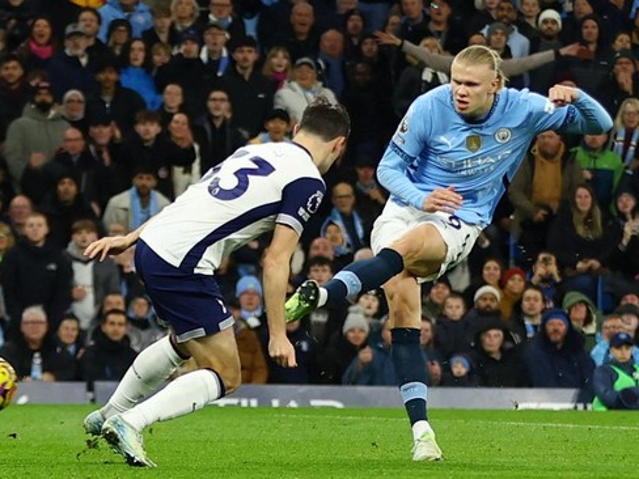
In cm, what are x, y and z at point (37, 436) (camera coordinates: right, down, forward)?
(-200, 140, 1295)

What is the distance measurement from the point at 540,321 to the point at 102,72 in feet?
18.5

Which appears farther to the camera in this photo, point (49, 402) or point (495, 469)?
point (49, 402)

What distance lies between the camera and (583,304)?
62.7ft

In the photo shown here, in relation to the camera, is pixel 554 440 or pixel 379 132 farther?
pixel 379 132

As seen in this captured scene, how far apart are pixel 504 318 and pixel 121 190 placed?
444 centimetres

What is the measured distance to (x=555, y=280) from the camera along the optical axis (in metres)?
20.0

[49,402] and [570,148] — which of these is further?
[570,148]

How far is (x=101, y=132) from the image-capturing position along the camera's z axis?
20.2 m

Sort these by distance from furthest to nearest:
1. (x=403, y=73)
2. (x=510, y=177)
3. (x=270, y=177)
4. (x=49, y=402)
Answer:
(x=403, y=73) → (x=49, y=402) → (x=510, y=177) → (x=270, y=177)

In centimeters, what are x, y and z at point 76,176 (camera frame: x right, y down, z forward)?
(-263, -69, 1981)

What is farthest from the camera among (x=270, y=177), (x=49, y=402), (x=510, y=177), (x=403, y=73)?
(x=403, y=73)

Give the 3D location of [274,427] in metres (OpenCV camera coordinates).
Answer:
(-0.35, 1.47, 14.37)

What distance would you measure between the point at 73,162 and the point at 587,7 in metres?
6.94

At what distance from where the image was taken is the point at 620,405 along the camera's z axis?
17.7m

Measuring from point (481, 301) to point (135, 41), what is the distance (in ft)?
16.7

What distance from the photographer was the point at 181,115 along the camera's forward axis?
19980mm

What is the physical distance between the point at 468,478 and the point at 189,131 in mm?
11401

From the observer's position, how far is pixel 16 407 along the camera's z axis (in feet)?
56.1

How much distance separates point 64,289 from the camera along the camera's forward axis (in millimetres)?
18729

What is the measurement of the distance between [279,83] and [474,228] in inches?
406

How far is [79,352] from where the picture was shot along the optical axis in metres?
18.2

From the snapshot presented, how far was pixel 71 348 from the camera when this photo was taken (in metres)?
18.1
